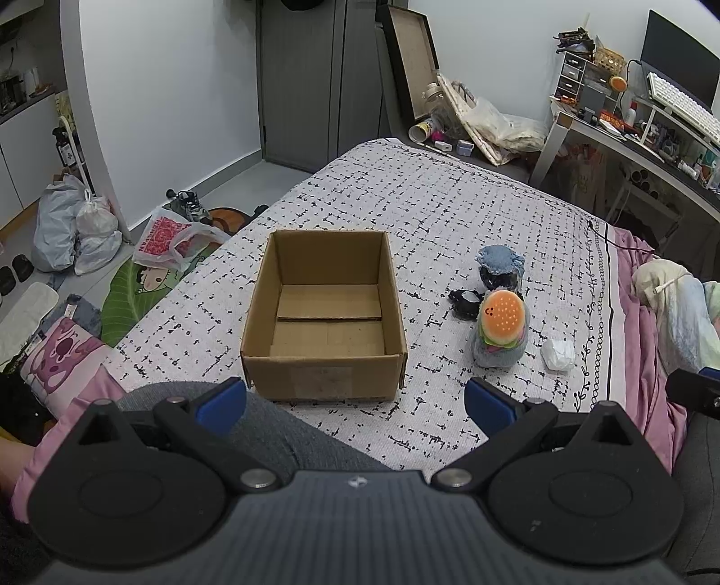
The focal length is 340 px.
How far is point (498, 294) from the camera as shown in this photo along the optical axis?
0.344 m

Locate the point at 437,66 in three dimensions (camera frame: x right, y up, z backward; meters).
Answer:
(0.319, 0.926, -1.060)

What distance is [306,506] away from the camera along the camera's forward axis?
52 mm

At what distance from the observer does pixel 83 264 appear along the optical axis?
1.062 metres

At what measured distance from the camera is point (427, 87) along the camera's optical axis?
0.987 meters

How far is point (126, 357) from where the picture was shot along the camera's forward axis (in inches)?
14.61

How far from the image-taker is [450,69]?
1.049 metres

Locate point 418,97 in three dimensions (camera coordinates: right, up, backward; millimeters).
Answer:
(204, 670, -945)

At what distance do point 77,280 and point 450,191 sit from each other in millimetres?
1447

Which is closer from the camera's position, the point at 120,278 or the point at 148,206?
the point at 120,278

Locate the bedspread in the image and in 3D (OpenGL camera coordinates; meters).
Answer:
[450,202], at (0.198, 0.208, -0.671)

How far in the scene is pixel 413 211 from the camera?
63.1cm

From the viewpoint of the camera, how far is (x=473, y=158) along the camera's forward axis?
918 millimetres

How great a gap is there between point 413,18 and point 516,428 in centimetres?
132.7

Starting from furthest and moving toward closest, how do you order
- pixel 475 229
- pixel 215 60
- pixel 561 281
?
1. pixel 215 60
2. pixel 475 229
3. pixel 561 281

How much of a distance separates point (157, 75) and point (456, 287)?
137.6 centimetres

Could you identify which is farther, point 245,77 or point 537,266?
point 245,77

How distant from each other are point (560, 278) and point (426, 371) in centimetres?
32.8
